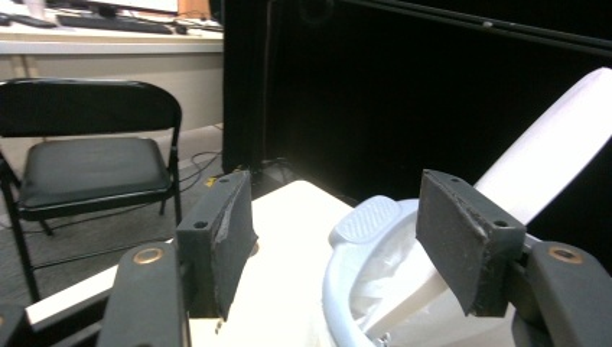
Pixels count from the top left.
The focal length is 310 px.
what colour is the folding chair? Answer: black
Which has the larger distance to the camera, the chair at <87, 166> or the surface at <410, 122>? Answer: the surface at <410, 122>
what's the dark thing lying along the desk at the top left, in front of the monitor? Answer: a keyboard
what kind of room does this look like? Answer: an office or lab
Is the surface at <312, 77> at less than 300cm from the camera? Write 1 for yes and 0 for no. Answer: 1
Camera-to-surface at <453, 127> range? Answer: roughly 113cm
